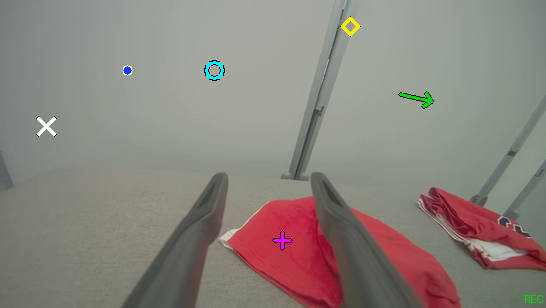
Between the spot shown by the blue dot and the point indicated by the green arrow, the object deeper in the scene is the point indicated by the green arrow.
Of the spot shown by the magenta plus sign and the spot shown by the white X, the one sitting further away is the spot shown by the white X.
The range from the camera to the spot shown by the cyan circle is 0.592 metres.
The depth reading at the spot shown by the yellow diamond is 0.603 metres.
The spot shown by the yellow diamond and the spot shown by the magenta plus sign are 0.636 metres apart.
